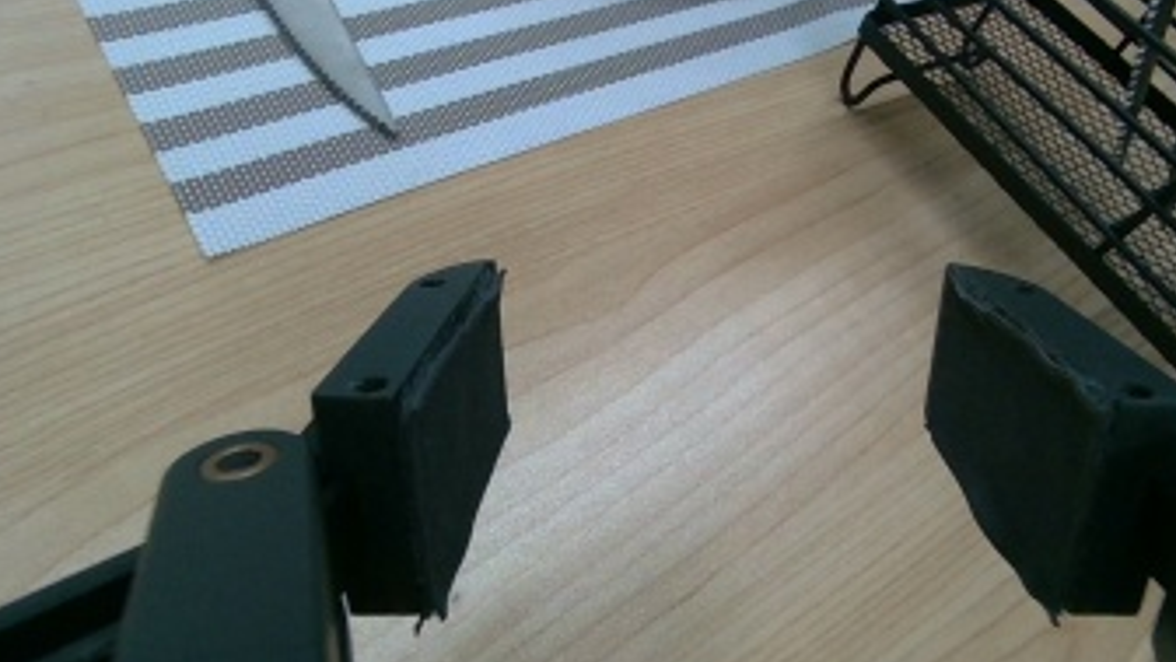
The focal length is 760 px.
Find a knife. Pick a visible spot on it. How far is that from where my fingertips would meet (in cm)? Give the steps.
Where the fingertips would meet: pixel (705, 296), depth ≈ 10.8 cm
Knife: pixel (306, 26), depth ≈ 22.3 cm
Forward = object depth - fingertip depth = 22.3 - 10.8 = 11.5 cm
Right of the fingertips ≈ -11.3 cm
Down from the fingertips ≈ -8.5 cm
Straight-line distance = sqrt(forward^2 + right^2 + down^2) = sqrt(11.5^2 + (-11.3)^2 + (-8.5)^2) = 18.2 cm
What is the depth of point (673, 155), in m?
0.227
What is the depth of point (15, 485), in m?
0.145
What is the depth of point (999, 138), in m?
0.216
